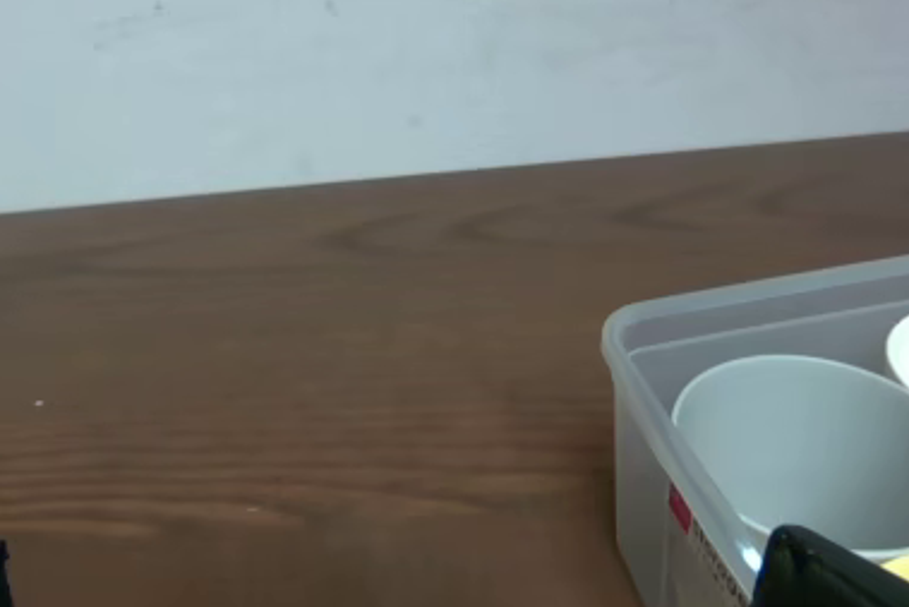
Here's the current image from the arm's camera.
| the container seen at (x=823, y=315) approach depth from fingertips (mm) | 170 |
| the container seen at (x=823, y=315) lateral displacement from the jaws (mm; positive means left) | -159 |
